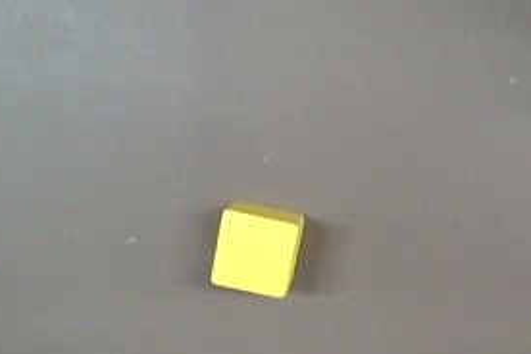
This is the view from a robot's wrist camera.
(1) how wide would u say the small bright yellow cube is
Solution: Approximately 5.1 centimetres
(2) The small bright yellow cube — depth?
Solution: Approximately 47.1 centimetres
